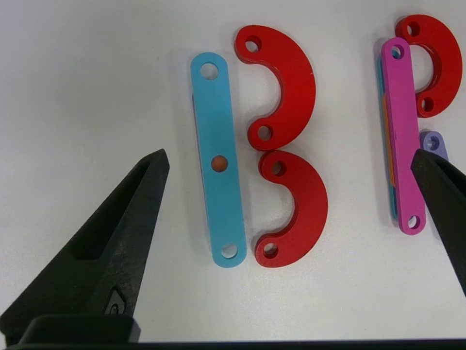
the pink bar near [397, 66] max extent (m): 0.130
